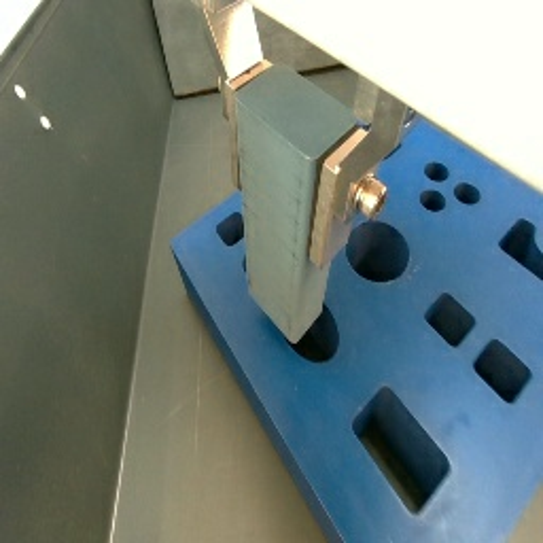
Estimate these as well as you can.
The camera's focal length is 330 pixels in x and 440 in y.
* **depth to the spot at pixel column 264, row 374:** 195 millimetres.
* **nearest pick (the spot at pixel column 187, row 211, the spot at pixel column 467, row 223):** The spot at pixel column 467, row 223.
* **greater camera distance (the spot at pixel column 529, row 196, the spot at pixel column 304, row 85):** The spot at pixel column 529, row 196.
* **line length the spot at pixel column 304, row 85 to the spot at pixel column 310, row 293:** 72 millimetres.
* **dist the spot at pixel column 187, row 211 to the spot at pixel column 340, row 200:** 261 millimetres.
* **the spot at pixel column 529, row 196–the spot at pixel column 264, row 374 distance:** 216 millimetres.
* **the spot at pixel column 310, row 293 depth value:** 162 millimetres.
